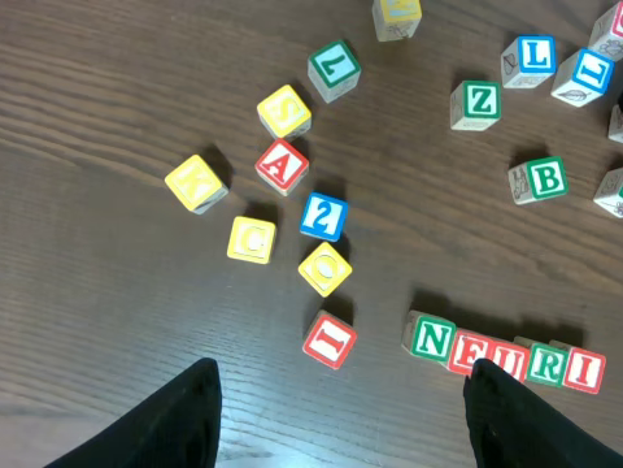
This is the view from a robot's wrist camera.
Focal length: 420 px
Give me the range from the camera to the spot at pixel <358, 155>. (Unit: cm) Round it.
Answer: 34 cm
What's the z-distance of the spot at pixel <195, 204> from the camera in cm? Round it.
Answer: 31 cm
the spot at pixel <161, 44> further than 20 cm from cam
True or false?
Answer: true
